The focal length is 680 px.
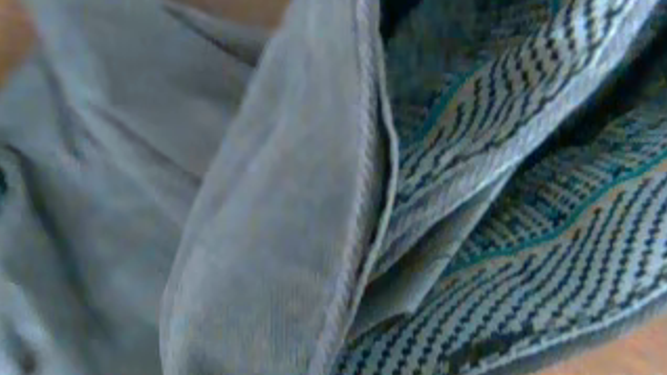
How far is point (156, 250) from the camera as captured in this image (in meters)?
0.358

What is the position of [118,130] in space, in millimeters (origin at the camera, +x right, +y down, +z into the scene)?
(-122, -32, 374)

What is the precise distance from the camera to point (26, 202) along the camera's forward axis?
37.2 cm

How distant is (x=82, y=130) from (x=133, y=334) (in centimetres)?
12.4

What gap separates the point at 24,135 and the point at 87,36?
0.071m

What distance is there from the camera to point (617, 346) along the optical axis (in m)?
0.307

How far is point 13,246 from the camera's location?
36.2cm

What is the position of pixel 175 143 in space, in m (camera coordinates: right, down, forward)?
(-0.088, -0.024, 0.370)

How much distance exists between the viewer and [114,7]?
396 mm

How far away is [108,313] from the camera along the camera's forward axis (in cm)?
35.2

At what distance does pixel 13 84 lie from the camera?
0.401m

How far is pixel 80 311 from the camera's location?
0.350 meters

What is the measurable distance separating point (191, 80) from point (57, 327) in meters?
0.154

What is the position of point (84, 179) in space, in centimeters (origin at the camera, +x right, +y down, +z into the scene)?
(-14.3, -0.5, 37.6)

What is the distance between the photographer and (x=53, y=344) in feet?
1.110
